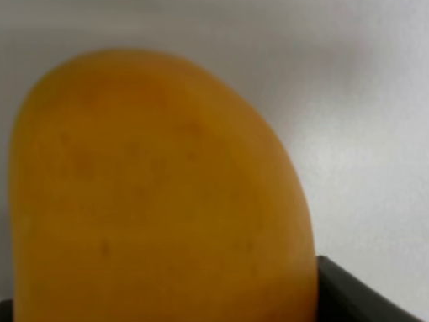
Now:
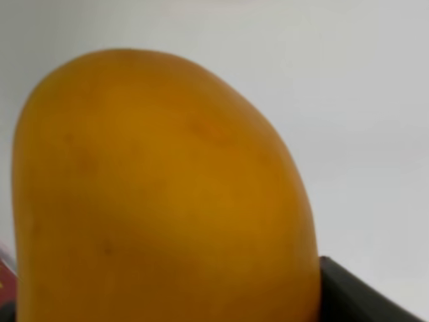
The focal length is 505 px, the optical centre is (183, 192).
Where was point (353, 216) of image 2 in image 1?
out of view
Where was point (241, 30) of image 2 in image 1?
out of view
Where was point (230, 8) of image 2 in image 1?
out of view
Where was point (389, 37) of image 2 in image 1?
out of view
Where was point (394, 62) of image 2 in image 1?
out of view
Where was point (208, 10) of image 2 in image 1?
out of view
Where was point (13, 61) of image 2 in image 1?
out of view
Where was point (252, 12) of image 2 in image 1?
out of view
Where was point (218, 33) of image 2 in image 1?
out of view
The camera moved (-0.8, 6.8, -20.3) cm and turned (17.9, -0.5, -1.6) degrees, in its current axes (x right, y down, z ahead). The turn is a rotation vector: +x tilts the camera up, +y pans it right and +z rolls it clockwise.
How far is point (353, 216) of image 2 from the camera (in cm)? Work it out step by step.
In image 1: out of view, so can't triangulate
Depth by eye ≈ 28.7 cm
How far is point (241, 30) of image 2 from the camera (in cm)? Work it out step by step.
In image 1: out of view, so can't triangulate
Depth by eye ≈ 27.6 cm
